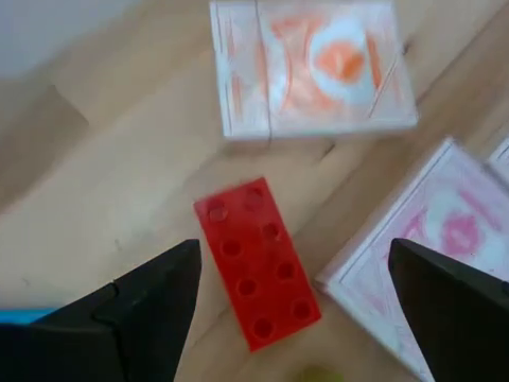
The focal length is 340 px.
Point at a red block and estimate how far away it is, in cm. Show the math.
Pixel: (258, 260)
Edge pixels: (227, 188), (287, 335)
Span in the image = √((287 − 227)² + (335 − 188)²) = 159 px
Physical span ≈ 6.3 cm
Distance = focal length × physical span / span in the image = 340 × 6.3 / 159 = 13.5 cm
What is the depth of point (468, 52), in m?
0.194
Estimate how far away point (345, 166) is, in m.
0.171
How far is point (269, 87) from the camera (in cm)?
15.2
